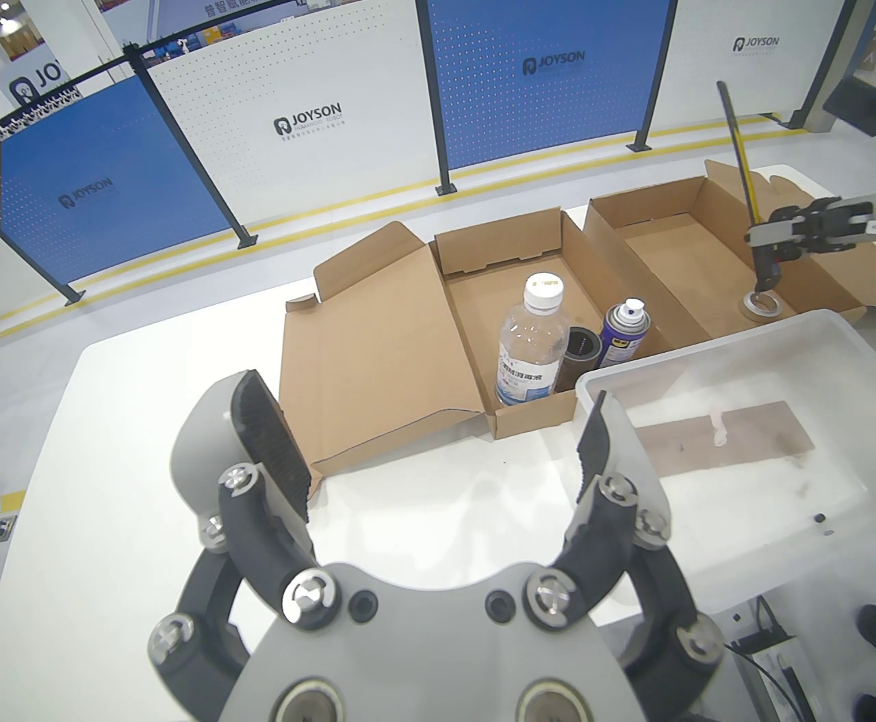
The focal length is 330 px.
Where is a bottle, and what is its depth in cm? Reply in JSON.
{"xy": [534, 337], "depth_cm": 28.4}
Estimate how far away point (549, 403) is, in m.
0.336
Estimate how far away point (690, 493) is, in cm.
32.3
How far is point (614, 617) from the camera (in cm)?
27.5
